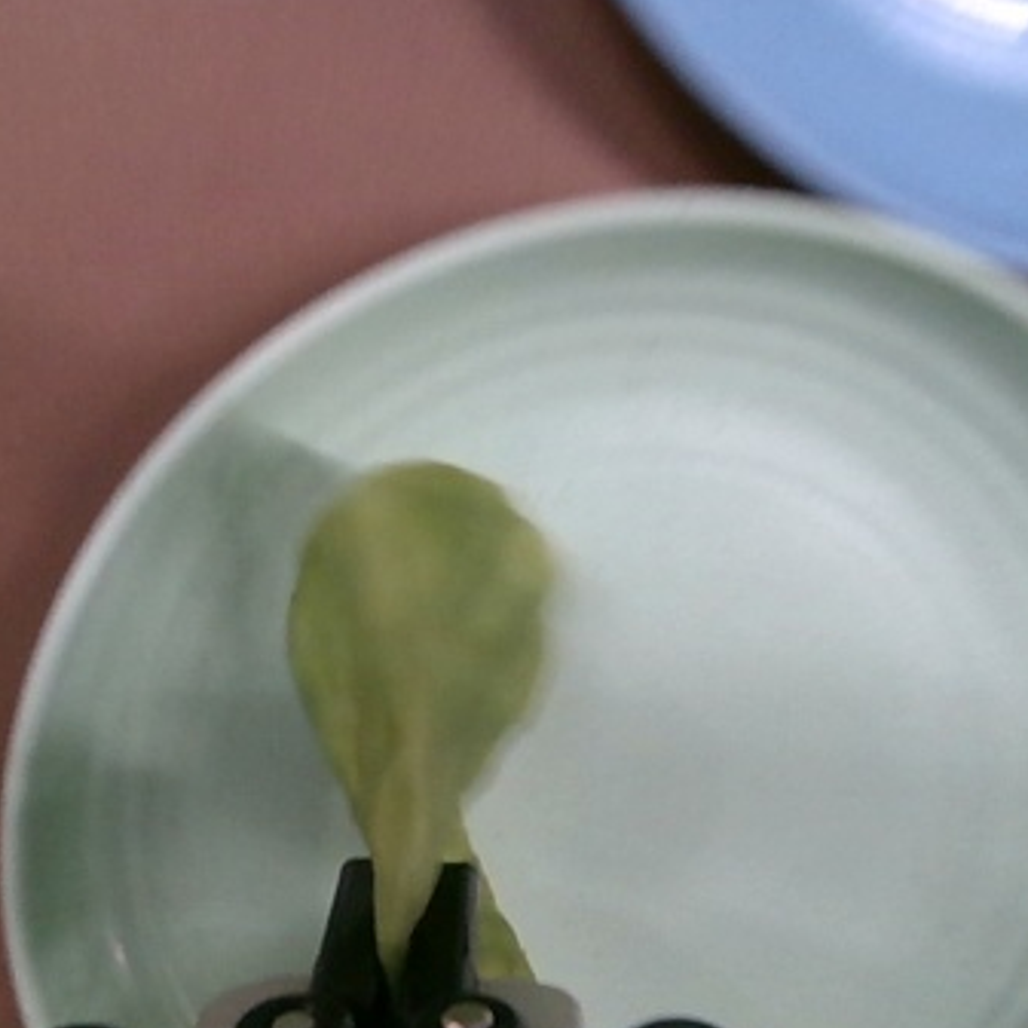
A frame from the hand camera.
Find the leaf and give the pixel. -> <414, 637>
